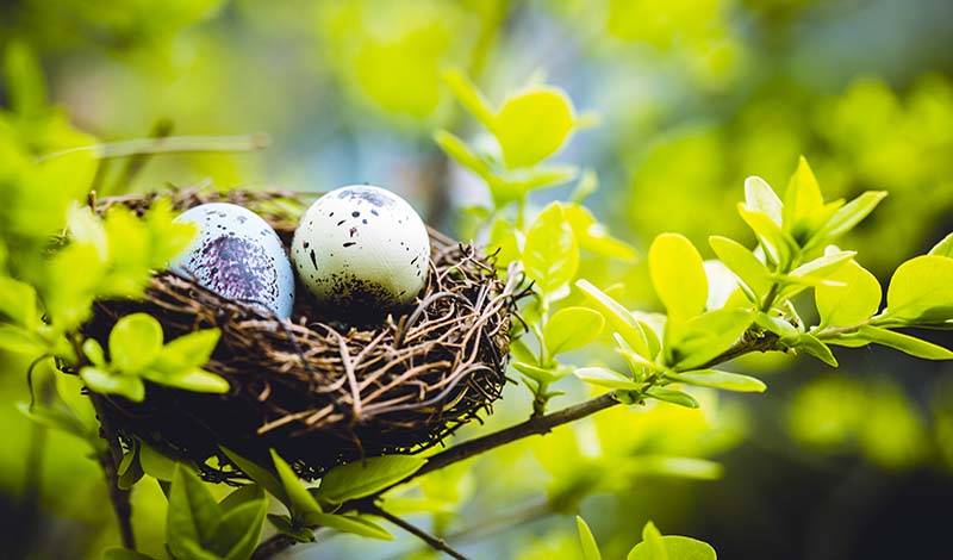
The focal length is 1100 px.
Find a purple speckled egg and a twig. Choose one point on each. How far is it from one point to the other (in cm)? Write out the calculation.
Purple speckled egg: pixel (361, 250), depth: about 22.5 cm
Twig: pixel (113, 474), depth: about 20.3 cm
Gap in the image plane: about 6.0 cm
Depth gap = 22.5 - 20.3 = 2.2 cm
Total distance = sqrt(gap in the image plane^2 + depth gap^2) = sqrt(6.0^2 + 2.2^2) = 6.4 cm
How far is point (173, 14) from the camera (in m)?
0.290
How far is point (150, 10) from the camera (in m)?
0.291
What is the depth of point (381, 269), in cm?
22.3
